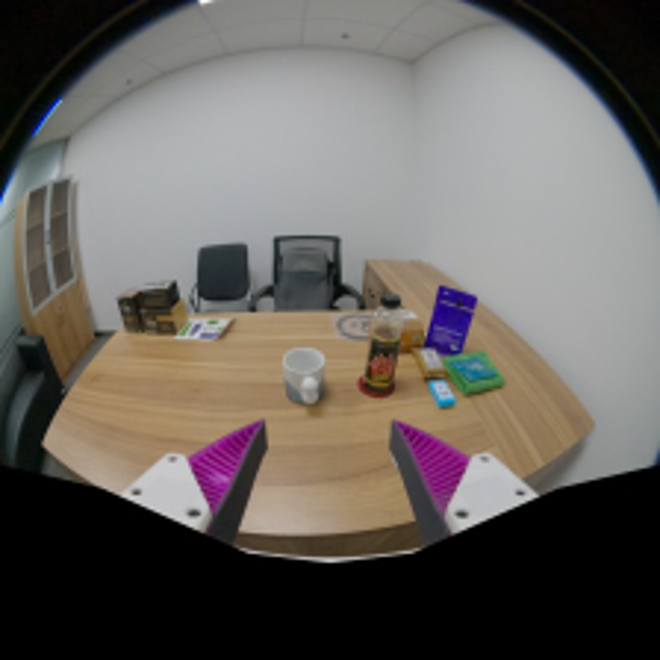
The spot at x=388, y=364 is 9.1 centimetres above the table.
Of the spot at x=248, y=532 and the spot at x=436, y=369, the spot at x=248, y=532 is lower.
